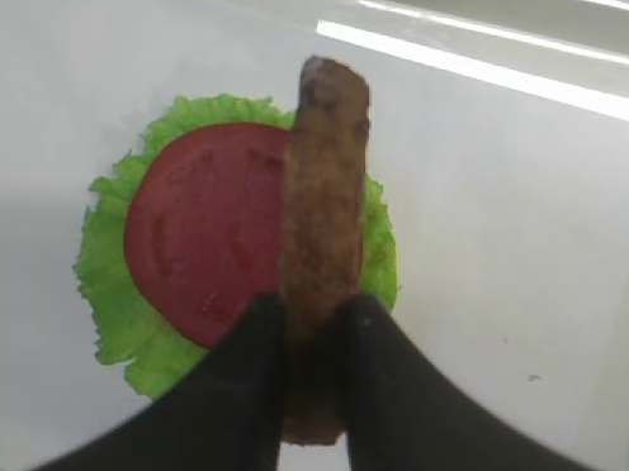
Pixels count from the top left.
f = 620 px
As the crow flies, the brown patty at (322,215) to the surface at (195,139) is 12 cm.
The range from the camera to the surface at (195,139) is 22 cm.
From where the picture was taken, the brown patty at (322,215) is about 11 cm away.
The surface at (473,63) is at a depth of 23 cm.
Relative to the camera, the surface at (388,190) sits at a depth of 24 cm.
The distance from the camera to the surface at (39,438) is 27 cm.
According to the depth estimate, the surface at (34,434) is 27 cm from the camera.
